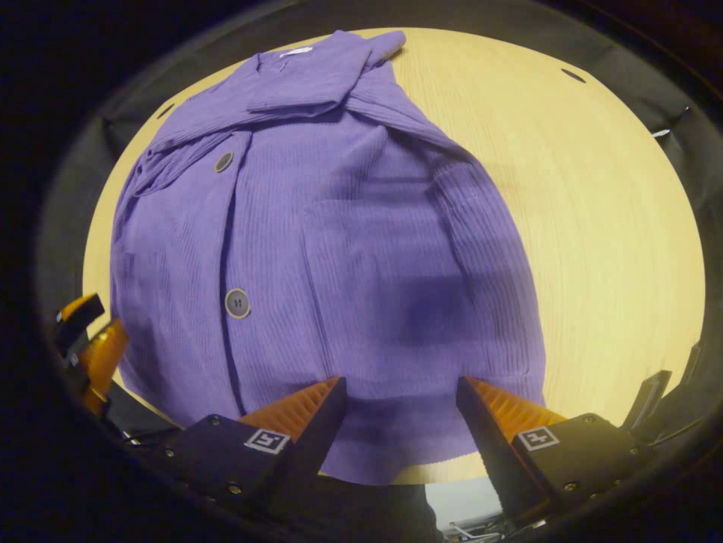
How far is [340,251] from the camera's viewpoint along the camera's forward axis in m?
0.137

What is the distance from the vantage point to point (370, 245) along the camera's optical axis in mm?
136

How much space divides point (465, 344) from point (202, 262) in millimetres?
187

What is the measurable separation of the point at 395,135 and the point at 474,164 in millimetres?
63

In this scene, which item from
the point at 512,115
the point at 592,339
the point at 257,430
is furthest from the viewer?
the point at 512,115

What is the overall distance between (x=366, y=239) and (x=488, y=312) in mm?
84

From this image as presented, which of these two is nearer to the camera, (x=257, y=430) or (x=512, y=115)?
(x=257, y=430)

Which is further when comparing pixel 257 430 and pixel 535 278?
pixel 535 278

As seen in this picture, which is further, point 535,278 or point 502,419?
point 535,278

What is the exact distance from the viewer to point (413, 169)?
14.0cm

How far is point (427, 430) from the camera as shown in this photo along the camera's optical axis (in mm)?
115

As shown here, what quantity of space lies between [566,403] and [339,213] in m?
0.228

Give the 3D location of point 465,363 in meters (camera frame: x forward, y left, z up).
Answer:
(0.121, -0.059, -0.061)

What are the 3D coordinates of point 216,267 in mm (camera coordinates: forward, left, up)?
(146, 102, 4)

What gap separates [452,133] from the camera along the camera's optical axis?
14.6 cm

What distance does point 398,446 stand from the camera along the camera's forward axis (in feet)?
0.374

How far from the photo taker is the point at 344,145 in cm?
14.9

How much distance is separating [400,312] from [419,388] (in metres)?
0.053

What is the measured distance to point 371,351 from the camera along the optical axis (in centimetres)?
12.9

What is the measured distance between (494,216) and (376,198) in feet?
0.231

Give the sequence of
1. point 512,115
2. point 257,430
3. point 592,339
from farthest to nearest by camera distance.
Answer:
point 512,115
point 592,339
point 257,430

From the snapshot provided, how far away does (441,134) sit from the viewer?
115 millimetres

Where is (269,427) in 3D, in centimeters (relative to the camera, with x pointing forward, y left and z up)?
(7.8, 4.4, -7.5)
